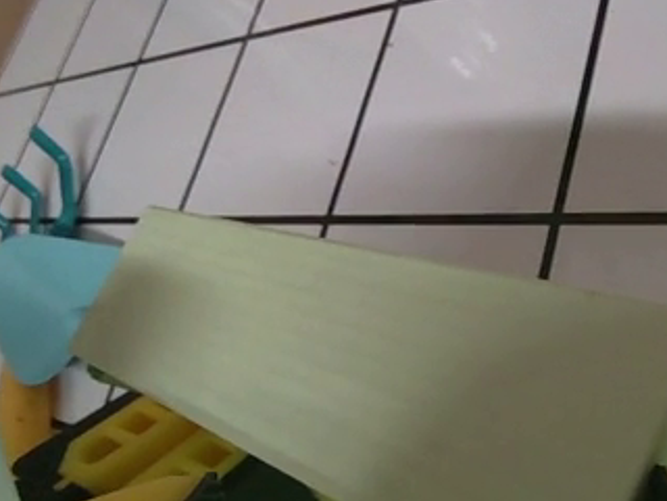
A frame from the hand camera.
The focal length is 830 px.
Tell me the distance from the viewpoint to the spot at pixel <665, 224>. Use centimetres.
22.1
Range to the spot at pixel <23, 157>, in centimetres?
53.6
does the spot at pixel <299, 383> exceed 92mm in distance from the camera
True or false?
true
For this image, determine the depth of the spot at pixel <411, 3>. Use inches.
13.3
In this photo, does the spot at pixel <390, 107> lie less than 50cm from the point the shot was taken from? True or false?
true
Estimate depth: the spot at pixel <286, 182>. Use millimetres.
344
